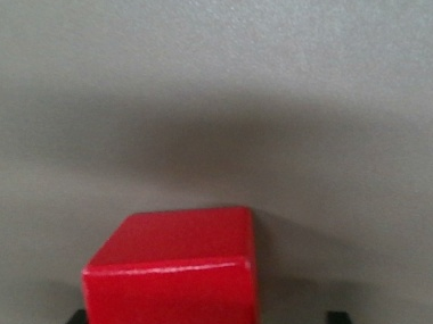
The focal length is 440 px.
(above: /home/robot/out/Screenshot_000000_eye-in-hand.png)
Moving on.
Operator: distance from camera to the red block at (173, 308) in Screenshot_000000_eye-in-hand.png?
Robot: The red block at (173, 308) in Screenshot_000000_eye-in-hand.png sits about 12.9 cm away.
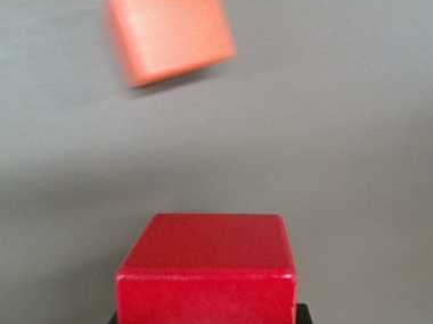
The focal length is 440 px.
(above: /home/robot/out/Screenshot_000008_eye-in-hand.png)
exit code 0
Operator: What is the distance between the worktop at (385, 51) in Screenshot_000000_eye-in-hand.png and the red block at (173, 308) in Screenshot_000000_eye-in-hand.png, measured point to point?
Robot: Estimated: 11.2 cm.
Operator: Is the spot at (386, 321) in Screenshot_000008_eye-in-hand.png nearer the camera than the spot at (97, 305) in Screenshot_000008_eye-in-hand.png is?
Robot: No.
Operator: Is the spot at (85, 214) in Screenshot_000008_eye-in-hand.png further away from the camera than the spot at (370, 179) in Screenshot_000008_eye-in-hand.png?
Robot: No.
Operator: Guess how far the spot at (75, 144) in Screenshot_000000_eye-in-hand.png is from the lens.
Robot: The camera is 16.9 cm from the spot at (75, 144) in Screenshot_000000_eye-in-hand.png.
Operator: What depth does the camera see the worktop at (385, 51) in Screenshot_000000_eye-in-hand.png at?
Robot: Roughly 15.3 cm.
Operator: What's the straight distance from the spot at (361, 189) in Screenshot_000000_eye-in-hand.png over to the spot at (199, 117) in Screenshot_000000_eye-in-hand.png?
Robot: 6.6 cm or so.
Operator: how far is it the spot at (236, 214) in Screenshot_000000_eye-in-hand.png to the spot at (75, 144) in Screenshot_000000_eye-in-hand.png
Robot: Straight line: 6.6 cm.
